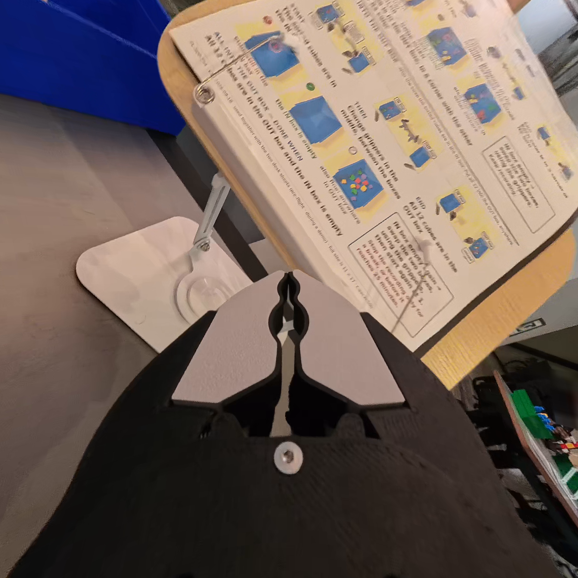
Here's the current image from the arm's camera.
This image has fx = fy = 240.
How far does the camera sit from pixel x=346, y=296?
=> 15.5 cm
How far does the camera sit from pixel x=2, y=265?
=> 18.3 cm
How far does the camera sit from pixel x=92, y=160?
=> 27.8 cm
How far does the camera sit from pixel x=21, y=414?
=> 15.6 cm
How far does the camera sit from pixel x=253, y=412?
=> 7.1 cm
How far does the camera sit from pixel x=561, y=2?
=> 228.6 cm
